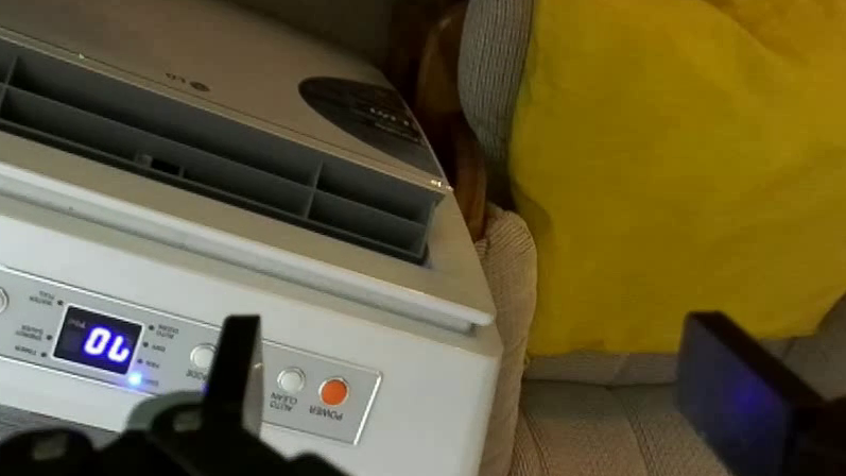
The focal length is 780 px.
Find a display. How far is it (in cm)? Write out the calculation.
Position in the image: (99, 337)
Opposite edges: (59, 330), (135, 351)
Apparent size = √((135 - 59)² + (351 - 330)²) = 79 px
True size ≈ 4.1 cm
Depth = focal length × true size / apparent size = 780 × 4.1 / 79 = 40.5 cm
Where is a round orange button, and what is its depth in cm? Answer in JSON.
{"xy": [335, 387], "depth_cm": 45.3}
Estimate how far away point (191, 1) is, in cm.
90.3
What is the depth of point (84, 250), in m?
0.41
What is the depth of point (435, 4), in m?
1.20
